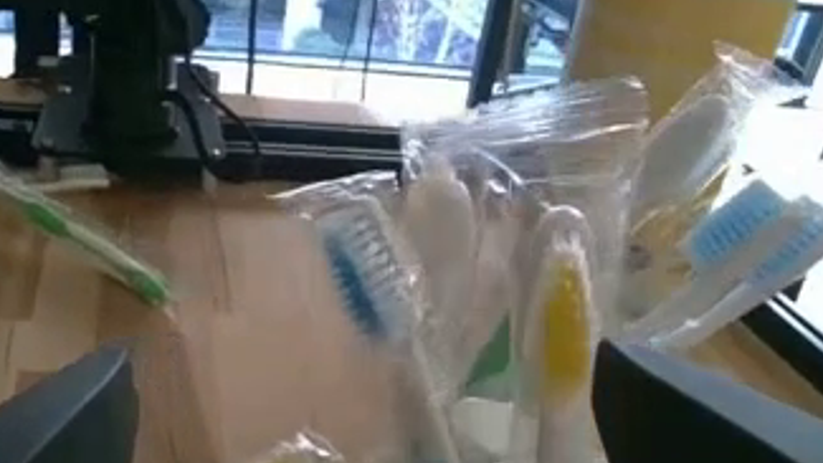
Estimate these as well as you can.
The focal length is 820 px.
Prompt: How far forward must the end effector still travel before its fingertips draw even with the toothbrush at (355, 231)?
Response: 65 millimetres more.

